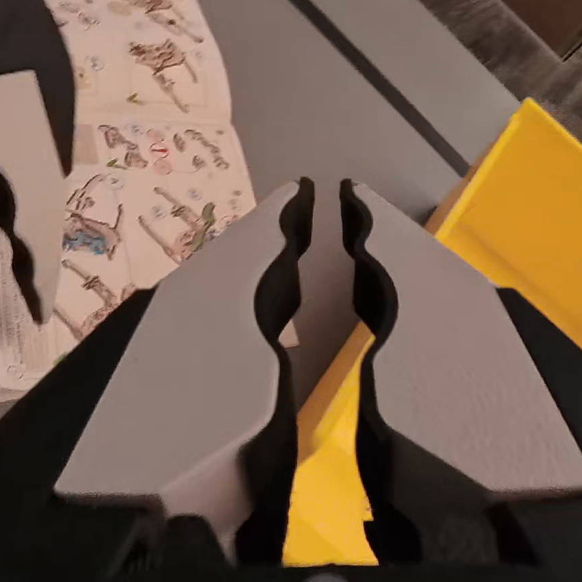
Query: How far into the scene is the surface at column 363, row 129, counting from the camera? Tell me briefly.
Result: I'd estimate 40.8 cm.
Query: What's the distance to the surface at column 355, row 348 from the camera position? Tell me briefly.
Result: 23.6 cm from the camera.
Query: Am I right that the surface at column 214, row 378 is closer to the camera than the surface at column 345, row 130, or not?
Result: Yes.
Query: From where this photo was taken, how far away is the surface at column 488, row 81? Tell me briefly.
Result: I'd estimate 53.1 cm.
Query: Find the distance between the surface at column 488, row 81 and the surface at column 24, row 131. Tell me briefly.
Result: About 48.2 cm apart.
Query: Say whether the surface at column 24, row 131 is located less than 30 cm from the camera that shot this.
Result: Yes.
